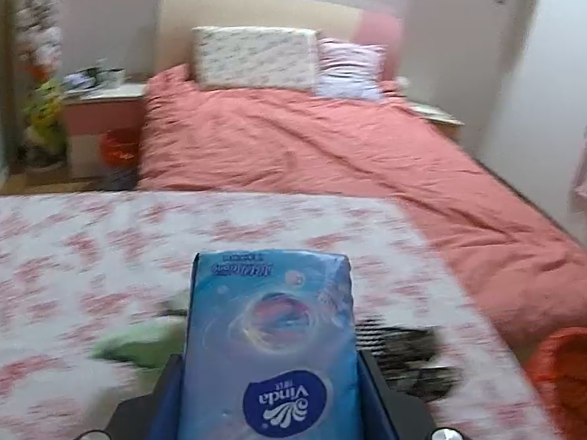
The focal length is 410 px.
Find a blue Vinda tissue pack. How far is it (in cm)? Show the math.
Pixel: (269, 379)
Endpoints: (184, 364), (356, 364)
Apparent span = 356 - 184 = 172 px
Real span ≈ 4.7 cm
Distance = focal length * real span / apparent span = 410 * 4.7 / 172 = 11.2 cm
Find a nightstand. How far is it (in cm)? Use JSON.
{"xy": [103, 120], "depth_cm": 186.2}
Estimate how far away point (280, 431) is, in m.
0.098
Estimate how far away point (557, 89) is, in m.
2.226
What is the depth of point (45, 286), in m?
0.347
